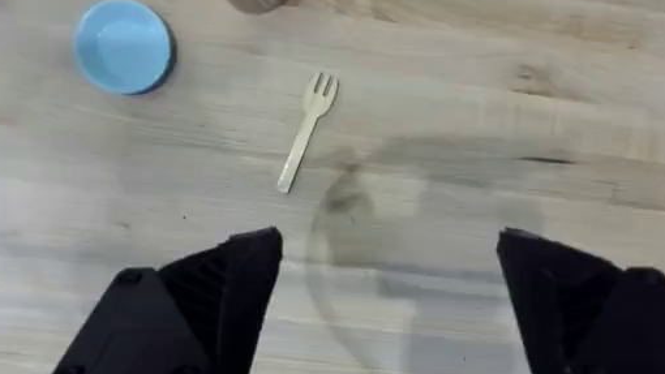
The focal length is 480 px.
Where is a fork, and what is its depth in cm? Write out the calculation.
Location: (322, 87)
Edge pixels: (287, 191), (327, 74)
Size in pixels = √((327 − 287)² + (191 − 74)²) = 124 px
Physical size ≈ 11.1 cm
Distance = focal length × physical size ÷ size in pixels = 480 × 11.1 ÷ 124 = 43.0 cm
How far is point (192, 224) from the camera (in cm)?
43.1
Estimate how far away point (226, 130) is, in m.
0.426
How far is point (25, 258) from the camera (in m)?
0.425
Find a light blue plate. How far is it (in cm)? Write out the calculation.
Location: (123, 38)
Edge pixels: (74, 46), (171, 46)
Size in pixels = 171 − 74 = 97 px
Physical size ≈ 8.0 cm
Distance = focal length × physical size ÷ size in pixels = 480 × 8.0 ÷ 97 = 39.6 cm
